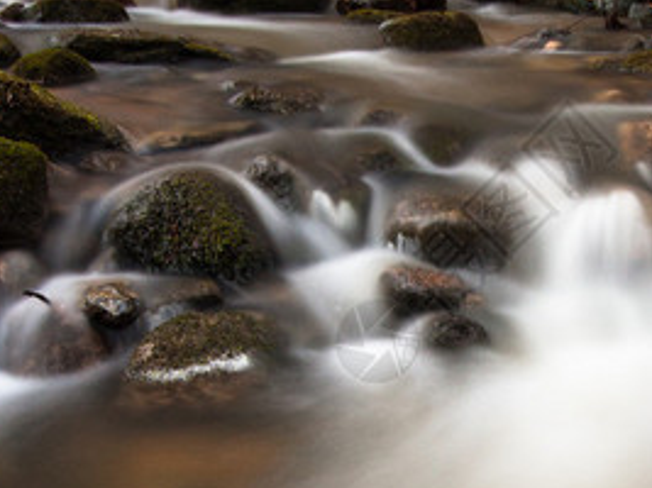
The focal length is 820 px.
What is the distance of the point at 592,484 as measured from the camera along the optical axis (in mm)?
2824

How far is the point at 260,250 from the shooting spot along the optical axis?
13.8ft

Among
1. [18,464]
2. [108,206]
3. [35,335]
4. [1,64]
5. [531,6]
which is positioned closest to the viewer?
[18,464]

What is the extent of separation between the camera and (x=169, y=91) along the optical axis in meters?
6.58

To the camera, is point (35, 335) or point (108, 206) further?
point (108, 206)

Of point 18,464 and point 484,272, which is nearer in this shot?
point 18,464

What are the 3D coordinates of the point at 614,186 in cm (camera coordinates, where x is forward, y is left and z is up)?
(461, -170, 34)

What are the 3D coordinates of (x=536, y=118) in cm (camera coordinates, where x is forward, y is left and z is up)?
(580, -154, 92)

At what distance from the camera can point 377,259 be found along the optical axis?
169 inches

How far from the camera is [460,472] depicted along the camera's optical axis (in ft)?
10.1

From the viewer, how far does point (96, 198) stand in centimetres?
462

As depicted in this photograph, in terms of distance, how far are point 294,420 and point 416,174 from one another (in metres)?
2.21

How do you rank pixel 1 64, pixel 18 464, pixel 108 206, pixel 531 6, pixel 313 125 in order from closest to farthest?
pixel 18 464 → pixel 108 206 → pixel 313 125 → pixel 1 64 → pixel 531 6

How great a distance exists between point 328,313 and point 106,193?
148 centimetres

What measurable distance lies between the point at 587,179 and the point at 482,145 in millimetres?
888

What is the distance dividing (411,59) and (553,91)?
1600 millimetres

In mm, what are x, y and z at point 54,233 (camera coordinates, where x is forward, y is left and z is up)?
(4378, 1294, 54)

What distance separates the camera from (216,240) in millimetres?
4090

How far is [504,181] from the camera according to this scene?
4.87m

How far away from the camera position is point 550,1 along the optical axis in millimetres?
9646

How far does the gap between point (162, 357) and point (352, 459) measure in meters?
0.93

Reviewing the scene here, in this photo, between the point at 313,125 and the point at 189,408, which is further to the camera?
the point at 313,125

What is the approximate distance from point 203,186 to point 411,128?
1908mm
